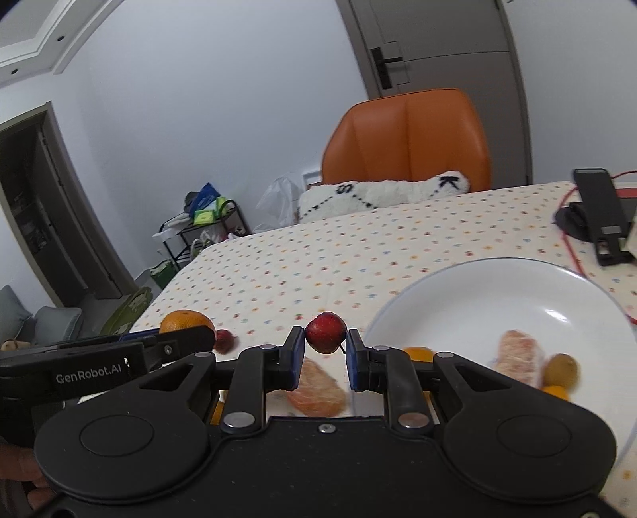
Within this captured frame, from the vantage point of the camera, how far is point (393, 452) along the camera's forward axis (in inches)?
1.87

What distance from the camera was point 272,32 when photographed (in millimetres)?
1266

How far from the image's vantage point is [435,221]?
393 millimetres

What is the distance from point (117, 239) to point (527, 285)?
295.8 cm

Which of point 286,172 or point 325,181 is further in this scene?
point 286,172

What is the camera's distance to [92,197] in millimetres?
1997

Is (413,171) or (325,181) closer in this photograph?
(413,171)

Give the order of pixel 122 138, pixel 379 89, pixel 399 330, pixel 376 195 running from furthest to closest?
pixel 122 138 > pixel 379 89 > pixel 376 195 > pixel 399 330

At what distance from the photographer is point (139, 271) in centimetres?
247.2

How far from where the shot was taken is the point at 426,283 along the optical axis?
0.774ft

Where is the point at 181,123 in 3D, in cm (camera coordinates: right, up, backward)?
(-97.5, 93.6, -166.0)

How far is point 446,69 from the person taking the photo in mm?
1223

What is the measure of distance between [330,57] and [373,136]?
94.8cm

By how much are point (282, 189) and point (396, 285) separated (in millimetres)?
1374

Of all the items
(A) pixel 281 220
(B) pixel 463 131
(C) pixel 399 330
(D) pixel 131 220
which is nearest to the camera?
(C) pixel 399 330

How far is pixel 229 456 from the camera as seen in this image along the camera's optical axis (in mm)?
45

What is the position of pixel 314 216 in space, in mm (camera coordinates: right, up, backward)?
(-34, 123, -780)

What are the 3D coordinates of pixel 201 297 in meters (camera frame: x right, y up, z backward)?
(-0.188, -0.050, -0.414)

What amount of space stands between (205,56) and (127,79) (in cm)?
72.5

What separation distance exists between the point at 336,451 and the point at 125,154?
8.464 feet

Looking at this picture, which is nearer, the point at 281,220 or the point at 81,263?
the point at 281,220

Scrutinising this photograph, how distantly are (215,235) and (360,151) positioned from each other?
134.2cm

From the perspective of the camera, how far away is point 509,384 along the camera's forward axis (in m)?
0.07
